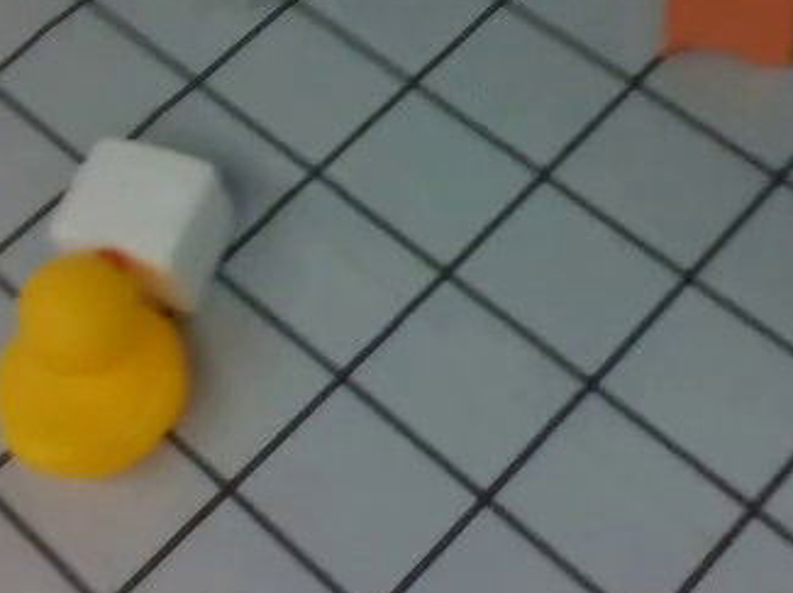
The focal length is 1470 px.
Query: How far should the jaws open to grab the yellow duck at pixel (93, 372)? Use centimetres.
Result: It measures about 4.5 cm.
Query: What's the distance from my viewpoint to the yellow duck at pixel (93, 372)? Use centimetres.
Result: 35.6 cm.
